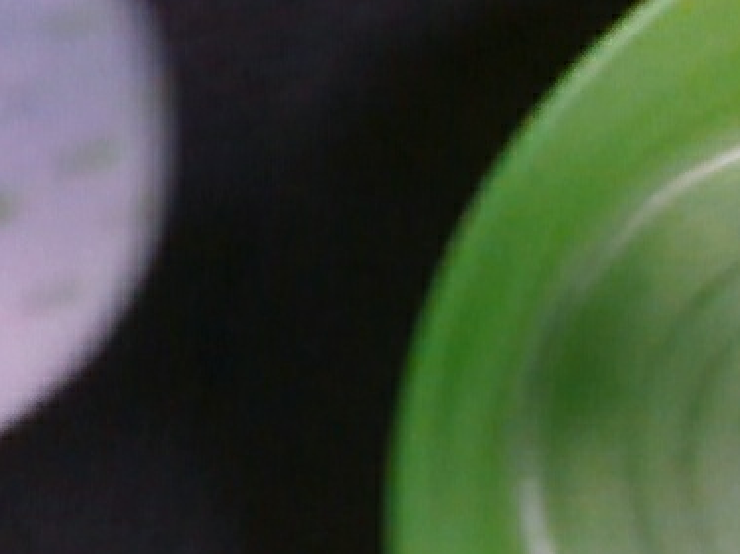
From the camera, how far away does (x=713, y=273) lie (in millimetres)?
157

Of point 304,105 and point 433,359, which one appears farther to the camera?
point 304,105

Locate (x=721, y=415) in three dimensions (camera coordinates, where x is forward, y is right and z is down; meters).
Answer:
(0.157, 0.046, 0.018)

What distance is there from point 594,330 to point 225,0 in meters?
0.07

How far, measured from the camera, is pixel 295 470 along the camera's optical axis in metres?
0.16

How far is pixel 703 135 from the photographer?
152mm

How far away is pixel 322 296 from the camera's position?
159mm

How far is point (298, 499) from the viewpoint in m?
0.16

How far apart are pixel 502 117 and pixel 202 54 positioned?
40 millimetres

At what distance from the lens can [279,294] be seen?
0.16 metres

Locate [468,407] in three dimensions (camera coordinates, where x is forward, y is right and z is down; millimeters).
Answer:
(150, 12, 16)

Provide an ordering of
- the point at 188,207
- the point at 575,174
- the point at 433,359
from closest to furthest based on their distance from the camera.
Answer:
1. the point at 433,359
2. the point at 575,174
3. the point at 188,207

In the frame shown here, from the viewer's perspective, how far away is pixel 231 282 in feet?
0.52

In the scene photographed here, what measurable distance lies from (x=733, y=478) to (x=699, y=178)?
0.04 metres

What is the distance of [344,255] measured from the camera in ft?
0.52

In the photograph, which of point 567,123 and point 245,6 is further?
point 245,6

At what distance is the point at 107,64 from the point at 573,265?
0.10 metres

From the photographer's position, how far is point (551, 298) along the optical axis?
0.513ft

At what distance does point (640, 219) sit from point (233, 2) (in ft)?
0.20

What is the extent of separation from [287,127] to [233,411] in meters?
0.04

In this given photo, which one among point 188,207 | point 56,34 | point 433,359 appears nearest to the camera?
point 56,34

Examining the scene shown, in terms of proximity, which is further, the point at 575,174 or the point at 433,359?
the point at 575,174

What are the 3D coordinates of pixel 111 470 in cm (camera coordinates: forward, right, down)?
(15.8, -3.4, 2.6)
